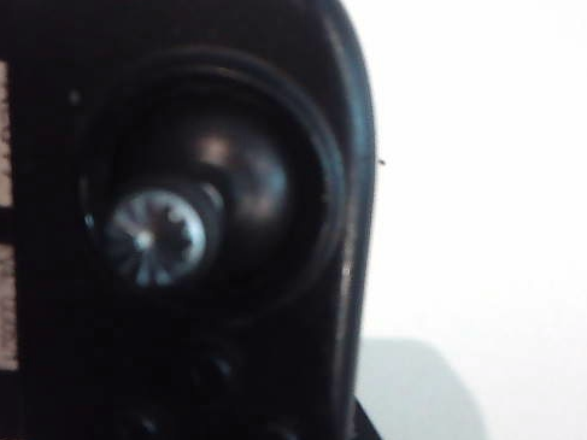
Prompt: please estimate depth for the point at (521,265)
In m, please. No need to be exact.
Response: About 0.11 m.

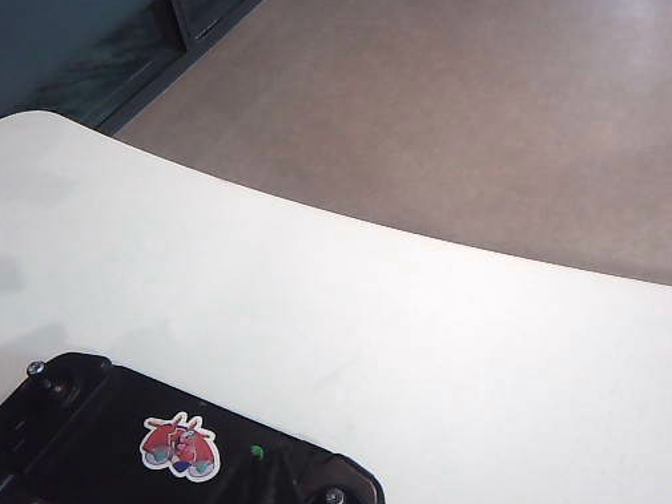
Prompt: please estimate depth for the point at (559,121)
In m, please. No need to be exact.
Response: About 1.64 m.

